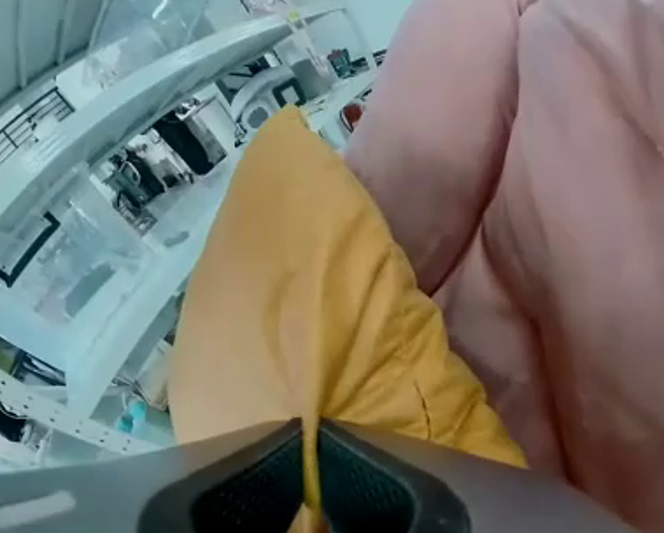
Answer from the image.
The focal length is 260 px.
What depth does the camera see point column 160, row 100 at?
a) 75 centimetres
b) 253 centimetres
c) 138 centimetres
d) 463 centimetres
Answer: a
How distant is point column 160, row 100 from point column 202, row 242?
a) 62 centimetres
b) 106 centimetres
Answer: a
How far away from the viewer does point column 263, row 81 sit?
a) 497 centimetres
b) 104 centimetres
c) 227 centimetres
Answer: b
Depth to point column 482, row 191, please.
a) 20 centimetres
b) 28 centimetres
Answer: a
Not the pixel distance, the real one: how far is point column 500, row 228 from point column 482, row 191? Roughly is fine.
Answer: 4 centimetres.
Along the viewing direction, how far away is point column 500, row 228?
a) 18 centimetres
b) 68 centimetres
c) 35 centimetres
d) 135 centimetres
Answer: a
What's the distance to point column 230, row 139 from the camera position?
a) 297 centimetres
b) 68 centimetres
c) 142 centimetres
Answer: a
